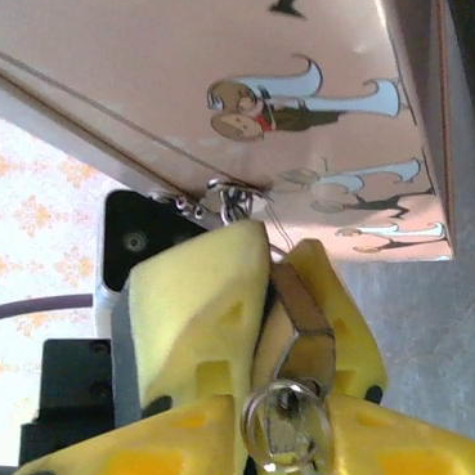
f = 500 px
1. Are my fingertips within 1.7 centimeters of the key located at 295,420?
Yes
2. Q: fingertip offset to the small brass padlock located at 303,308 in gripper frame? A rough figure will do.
Right 0 centimeters; up 2 centimeters; forward 1 centimeter
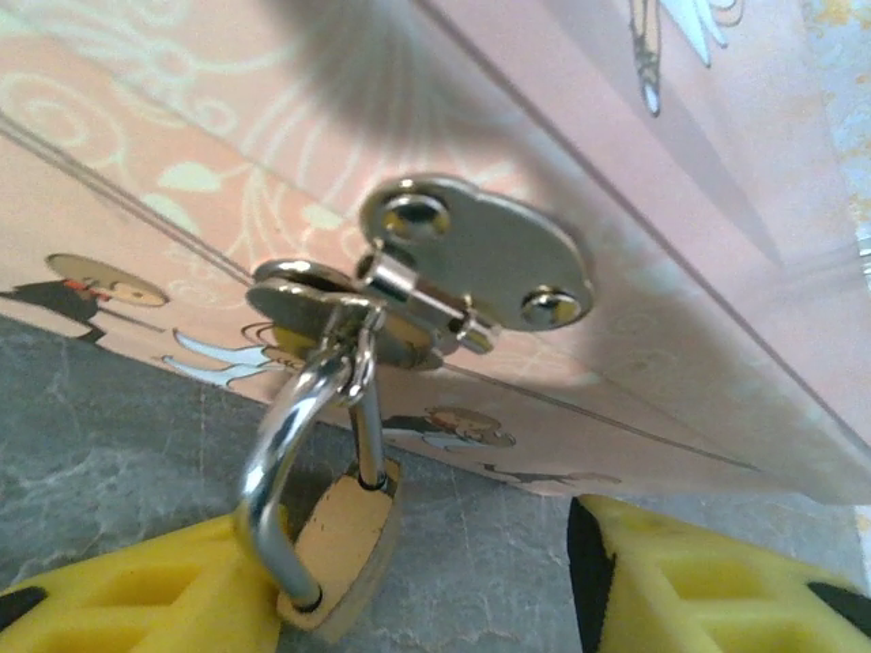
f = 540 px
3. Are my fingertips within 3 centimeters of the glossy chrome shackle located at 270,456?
No
